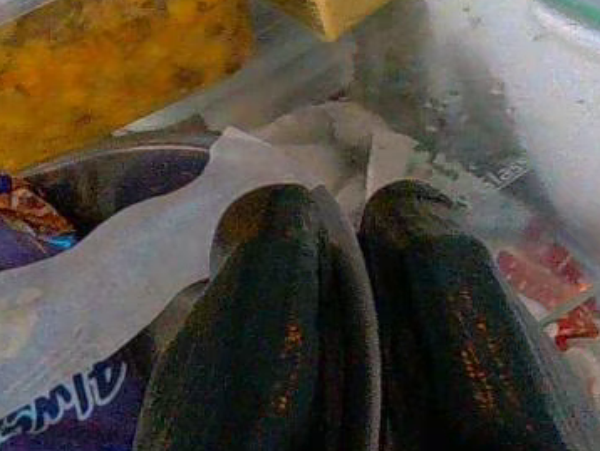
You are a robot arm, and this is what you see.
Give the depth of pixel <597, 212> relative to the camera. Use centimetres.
24.9 centimetres.
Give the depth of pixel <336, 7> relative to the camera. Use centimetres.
21.1 centimetres.
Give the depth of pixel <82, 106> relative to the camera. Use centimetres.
21.1 centimetres.
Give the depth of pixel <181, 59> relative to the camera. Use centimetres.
21.1 centimetres.
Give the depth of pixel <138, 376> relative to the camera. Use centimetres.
13.2 centimetres.
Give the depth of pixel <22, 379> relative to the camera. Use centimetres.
13.1 centimetres.
